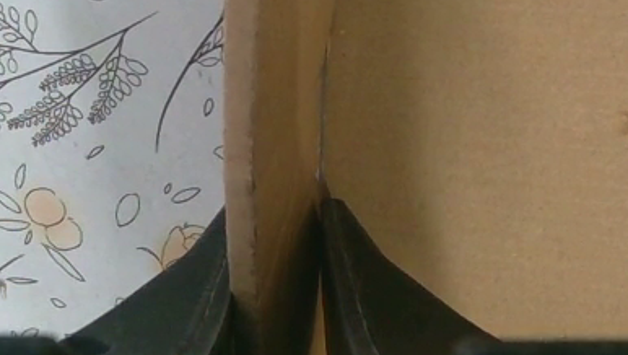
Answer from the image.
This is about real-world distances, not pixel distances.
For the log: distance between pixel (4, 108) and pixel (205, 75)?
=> 0.050 m
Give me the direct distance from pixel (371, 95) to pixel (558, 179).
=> 0.040 m
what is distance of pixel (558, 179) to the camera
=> 0.139 m
